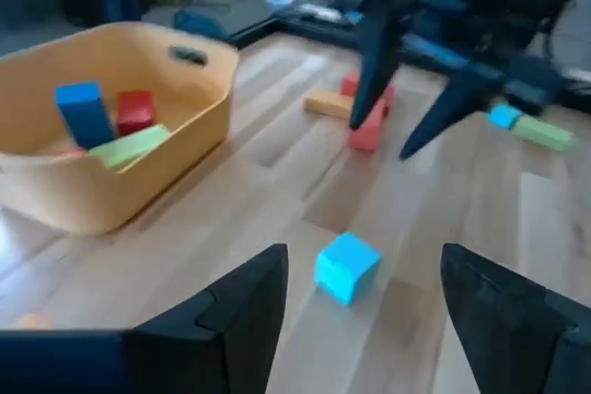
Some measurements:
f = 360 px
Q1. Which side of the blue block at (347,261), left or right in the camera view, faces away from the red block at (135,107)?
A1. right

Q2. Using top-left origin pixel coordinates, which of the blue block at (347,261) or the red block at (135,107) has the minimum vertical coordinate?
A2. the red block

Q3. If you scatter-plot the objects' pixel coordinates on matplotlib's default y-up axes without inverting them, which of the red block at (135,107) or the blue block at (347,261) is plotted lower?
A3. the red block

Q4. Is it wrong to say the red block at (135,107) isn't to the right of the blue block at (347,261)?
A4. no

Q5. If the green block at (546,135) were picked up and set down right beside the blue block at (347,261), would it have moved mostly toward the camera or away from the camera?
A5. toward the camera

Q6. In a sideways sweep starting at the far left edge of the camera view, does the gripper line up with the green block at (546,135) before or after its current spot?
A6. after

